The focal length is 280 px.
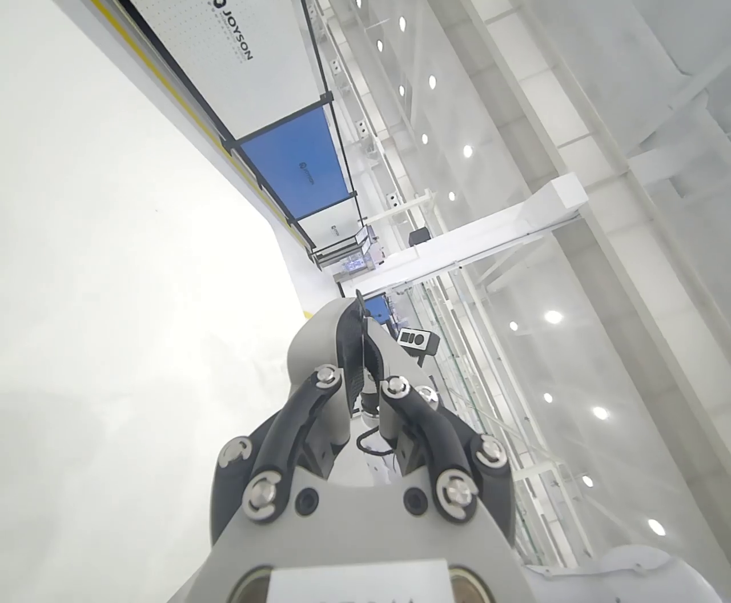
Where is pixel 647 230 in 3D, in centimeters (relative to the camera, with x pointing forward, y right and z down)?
(213.9, 250.1, -74.4)

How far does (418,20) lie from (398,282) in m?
3.786

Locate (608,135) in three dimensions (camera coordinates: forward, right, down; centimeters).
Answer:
(219.4, 222.2, -160.7)

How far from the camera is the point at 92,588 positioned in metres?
0.134

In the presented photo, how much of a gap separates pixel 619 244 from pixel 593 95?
1.346 m

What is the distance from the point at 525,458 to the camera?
15.312 ft

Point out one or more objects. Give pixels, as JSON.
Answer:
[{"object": "plastic zip tie", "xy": [360, 301]}]

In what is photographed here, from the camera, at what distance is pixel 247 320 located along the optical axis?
0.438 metres

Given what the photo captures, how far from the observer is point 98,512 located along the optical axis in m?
0.155

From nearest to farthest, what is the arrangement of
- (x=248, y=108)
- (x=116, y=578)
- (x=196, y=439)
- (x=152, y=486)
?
(x=116, y=578), (x=152, y=486), (x=196, y=439), (x=248, y=108)

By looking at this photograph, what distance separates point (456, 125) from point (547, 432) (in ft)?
15.896

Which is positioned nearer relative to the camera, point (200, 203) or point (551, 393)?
point (200, 203)

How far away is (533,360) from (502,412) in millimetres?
1512

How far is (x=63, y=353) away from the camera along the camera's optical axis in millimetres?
172

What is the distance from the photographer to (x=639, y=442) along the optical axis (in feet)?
8.673

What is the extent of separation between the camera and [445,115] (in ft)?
12.299

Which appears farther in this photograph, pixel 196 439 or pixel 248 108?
pixel 248 108

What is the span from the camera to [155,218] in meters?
0.309
